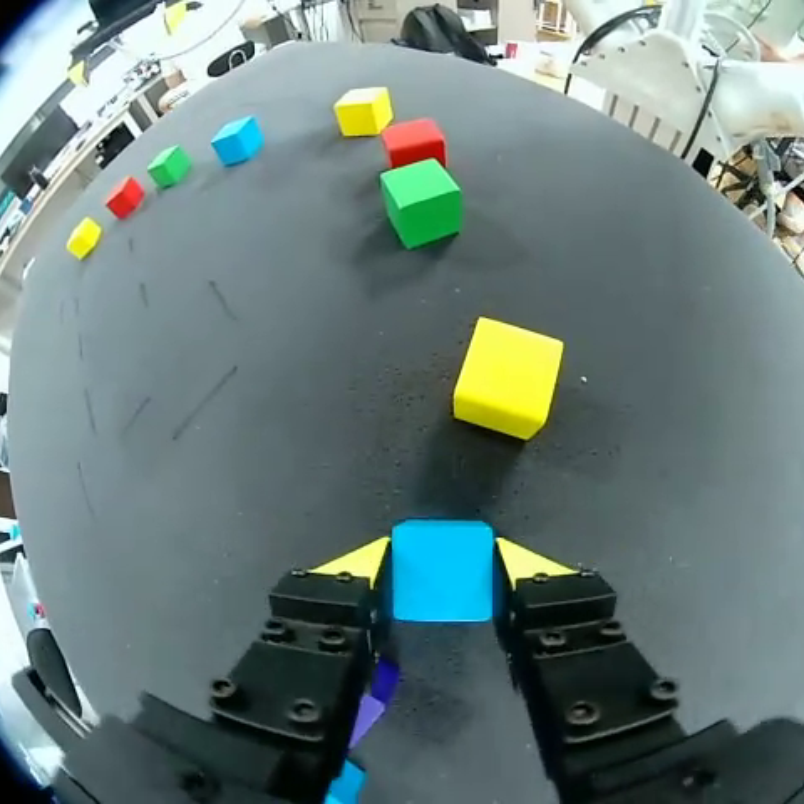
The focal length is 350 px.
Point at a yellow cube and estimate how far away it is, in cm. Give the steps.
Position in the image: (508, 377)
Endpoints: (462, 365), (554, 394)
Apparent size = √((554 - 462)² + (394 - 365)²) = 96 px
Physical size ≈ 3.0 cm
Depth = focal length · physical size / apparent size = 350 · 3.0 / 96 = 10.9 cm
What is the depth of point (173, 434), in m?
0.143
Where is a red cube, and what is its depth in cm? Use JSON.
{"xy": [412, 141], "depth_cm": 14.7}
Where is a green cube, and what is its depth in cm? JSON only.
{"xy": [421, 201], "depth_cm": 13.4}
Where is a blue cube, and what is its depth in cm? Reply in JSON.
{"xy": [443, 570], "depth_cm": 9.9}
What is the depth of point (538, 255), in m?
0.157
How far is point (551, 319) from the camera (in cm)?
14.7
